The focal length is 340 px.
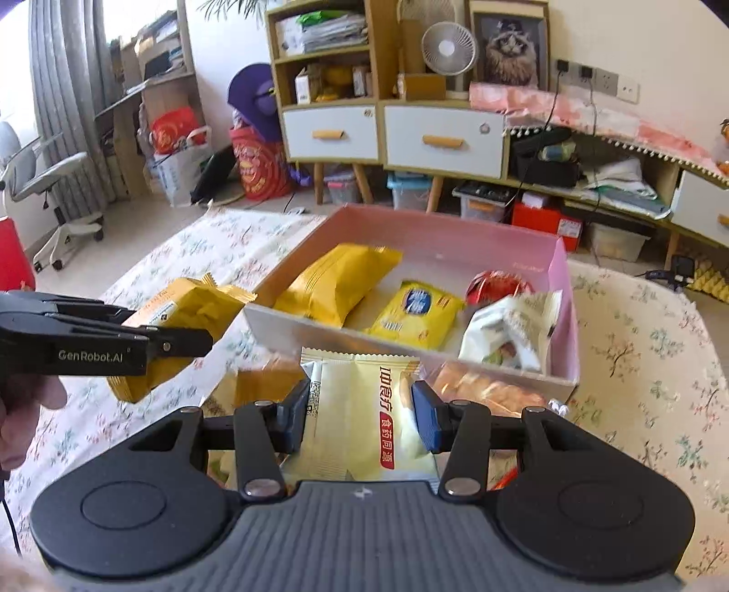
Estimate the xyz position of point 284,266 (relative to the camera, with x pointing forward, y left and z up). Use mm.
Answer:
(299, 69, 39)

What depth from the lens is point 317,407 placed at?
11.7 cm

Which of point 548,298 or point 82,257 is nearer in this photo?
point 548,298

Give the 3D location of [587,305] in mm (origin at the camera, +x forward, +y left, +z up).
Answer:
(286, -226, 4)

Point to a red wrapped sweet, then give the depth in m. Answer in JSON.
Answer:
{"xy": [497, 285], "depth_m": 0.268}

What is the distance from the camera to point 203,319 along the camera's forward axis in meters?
0.190

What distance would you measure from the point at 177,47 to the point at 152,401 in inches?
81.18

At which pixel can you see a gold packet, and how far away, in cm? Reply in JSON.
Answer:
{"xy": [260, 380], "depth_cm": 22.5}

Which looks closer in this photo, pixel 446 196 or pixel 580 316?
pixel 580 316

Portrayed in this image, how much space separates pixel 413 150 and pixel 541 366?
918 mm

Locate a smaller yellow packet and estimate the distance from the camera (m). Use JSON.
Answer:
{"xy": [415, 312], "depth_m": 0.260}

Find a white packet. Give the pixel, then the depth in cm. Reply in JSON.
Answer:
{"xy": [506, 333], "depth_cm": 21.8}

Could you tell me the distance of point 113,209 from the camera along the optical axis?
179.1 centimetres

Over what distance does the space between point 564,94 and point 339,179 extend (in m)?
0.868

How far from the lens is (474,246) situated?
1.144 feet

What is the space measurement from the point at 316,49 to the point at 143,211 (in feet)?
4.568

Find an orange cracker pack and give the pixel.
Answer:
(483, 390)

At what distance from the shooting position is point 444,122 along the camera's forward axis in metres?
0.845

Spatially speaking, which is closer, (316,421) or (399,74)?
(316,421)

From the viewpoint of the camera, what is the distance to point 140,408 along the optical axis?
0.789 feet

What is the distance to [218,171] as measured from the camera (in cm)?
140.8

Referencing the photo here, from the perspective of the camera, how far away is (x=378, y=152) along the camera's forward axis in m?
1.003
